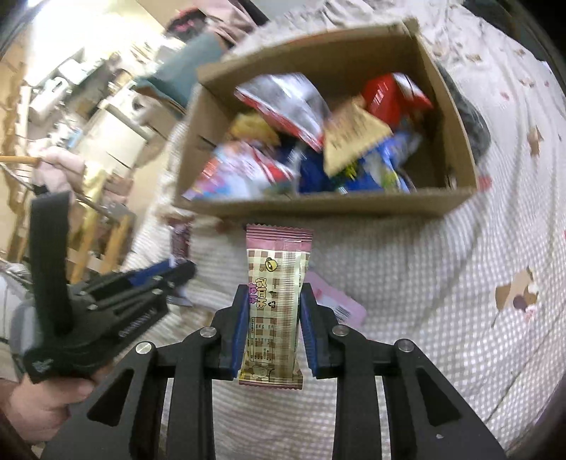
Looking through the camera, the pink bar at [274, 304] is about 12 centimetres away.
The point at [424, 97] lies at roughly 13 centimetres from the camera.
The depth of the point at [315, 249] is 22 centimetres.
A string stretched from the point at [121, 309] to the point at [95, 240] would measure 190 centimetres.
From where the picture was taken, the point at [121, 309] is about 11 centimetres away.
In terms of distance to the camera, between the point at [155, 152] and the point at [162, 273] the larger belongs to the point at [155, 152].
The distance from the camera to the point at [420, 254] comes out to 17 centimetres.
